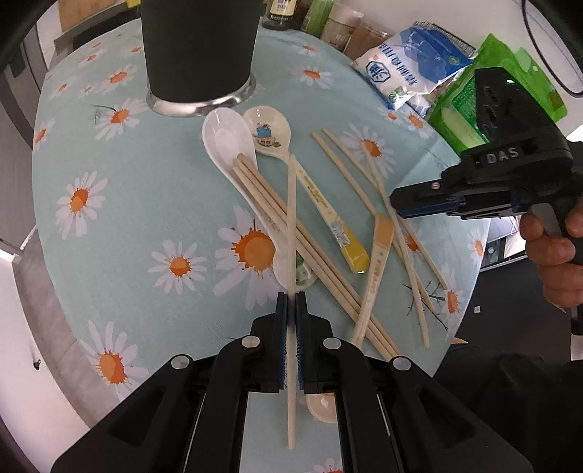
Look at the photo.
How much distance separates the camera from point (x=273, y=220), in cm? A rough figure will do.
15 centimeters
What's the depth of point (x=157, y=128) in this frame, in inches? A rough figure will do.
6 inches
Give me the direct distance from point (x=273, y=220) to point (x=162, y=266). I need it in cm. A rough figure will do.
8 centimeters
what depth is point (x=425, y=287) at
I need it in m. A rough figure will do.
0.17 meters
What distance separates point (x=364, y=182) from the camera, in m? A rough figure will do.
0.19 meters
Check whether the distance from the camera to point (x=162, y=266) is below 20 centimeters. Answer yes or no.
yes
